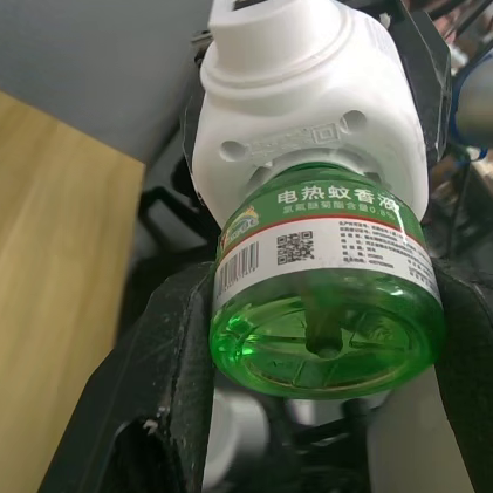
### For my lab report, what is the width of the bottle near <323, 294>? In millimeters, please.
Approximately 39 mm.

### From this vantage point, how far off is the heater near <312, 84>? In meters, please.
Estimated at 0.091 m.

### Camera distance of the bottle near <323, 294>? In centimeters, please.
I'd estimate 7.2 cm.

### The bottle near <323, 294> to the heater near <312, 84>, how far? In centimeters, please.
It's about 4.3 cm.

